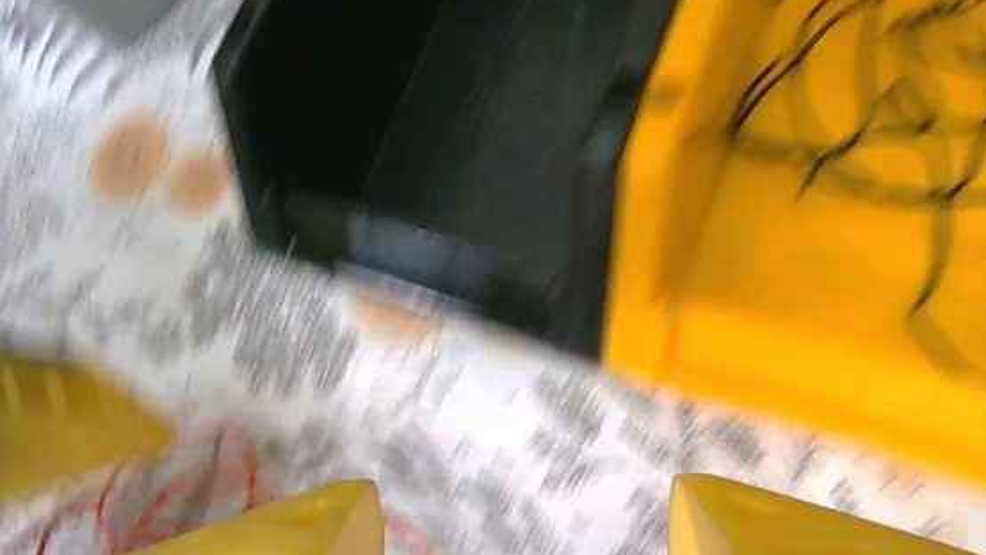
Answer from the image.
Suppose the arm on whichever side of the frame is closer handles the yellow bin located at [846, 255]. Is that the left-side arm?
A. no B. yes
A
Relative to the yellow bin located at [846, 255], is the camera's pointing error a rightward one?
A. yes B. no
B
